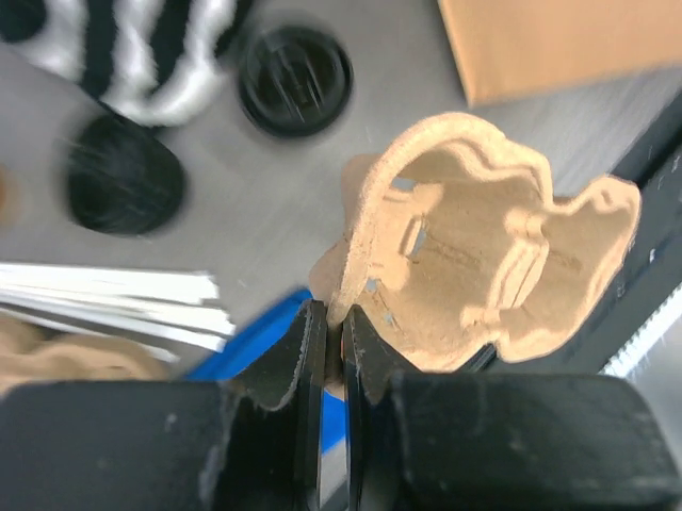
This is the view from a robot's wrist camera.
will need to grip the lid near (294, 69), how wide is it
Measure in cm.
8.2 cm
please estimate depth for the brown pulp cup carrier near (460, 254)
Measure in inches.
7.5 in
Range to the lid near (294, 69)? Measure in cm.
30.1 cm
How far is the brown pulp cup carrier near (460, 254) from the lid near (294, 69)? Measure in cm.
19.5 cm
